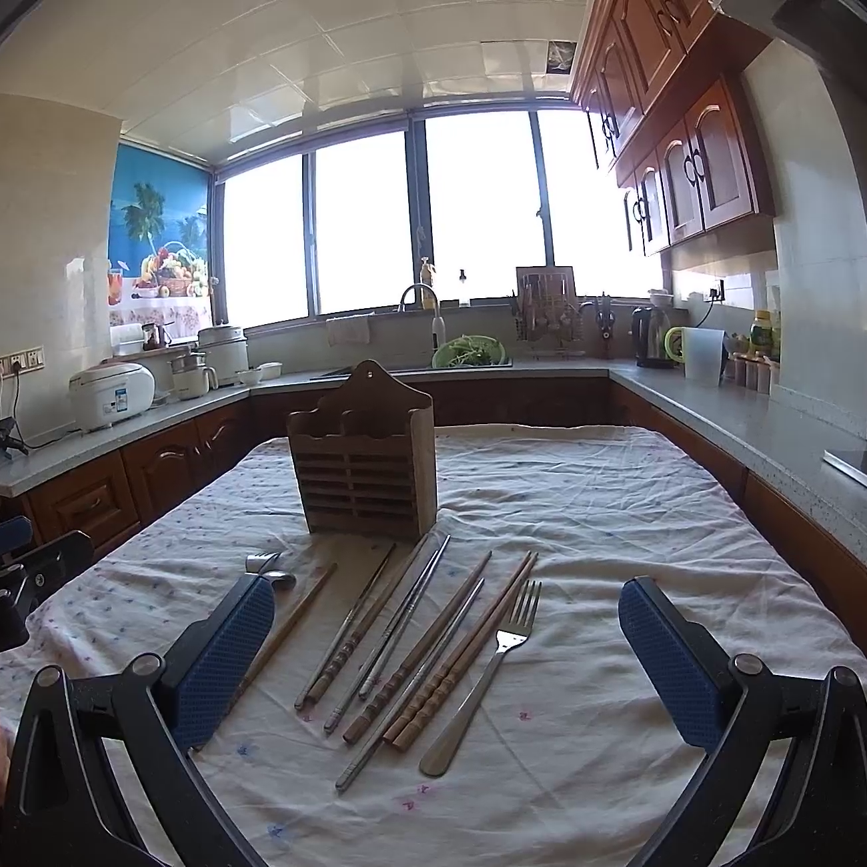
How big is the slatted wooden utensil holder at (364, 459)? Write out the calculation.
True size: about 18.9 cm
Edge pixels: (357, 365), (365, 534)
Size in pixels = sqrt((365 - 357)^2 + (534 - 365)^2) = 169 px
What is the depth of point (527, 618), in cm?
29.4
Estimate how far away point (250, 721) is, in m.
0.201
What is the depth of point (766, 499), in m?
0.425
